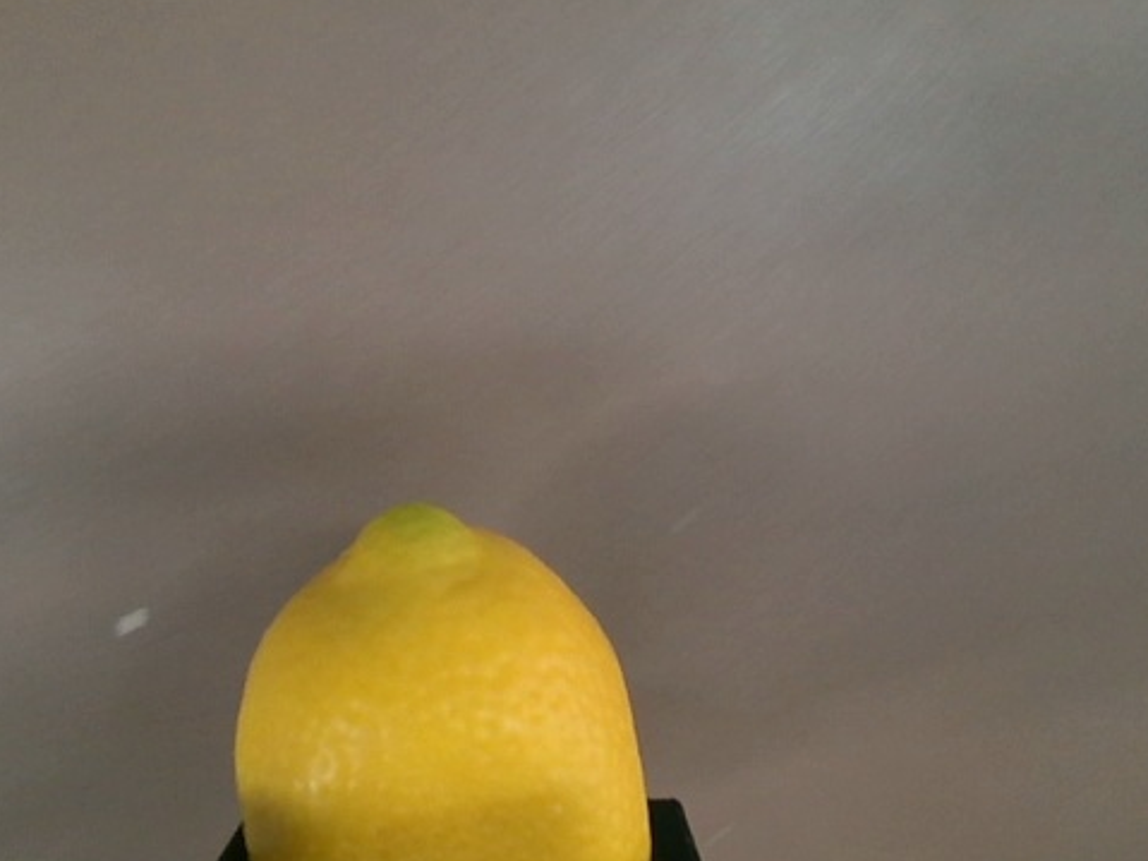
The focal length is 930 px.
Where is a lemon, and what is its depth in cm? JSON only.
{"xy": [439, 780], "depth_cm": 11.5}
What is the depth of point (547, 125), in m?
0.192
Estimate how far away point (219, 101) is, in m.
0.190
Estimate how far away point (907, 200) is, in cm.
19.7
